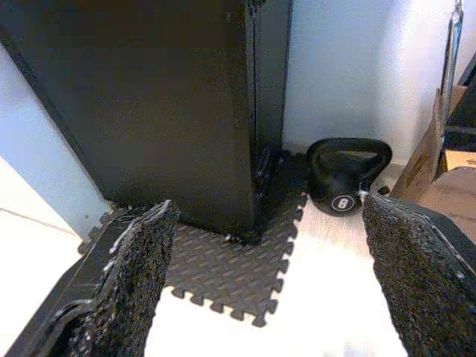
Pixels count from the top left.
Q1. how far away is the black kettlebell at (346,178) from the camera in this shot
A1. 88.2 cm

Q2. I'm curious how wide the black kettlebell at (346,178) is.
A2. 19.5 cm

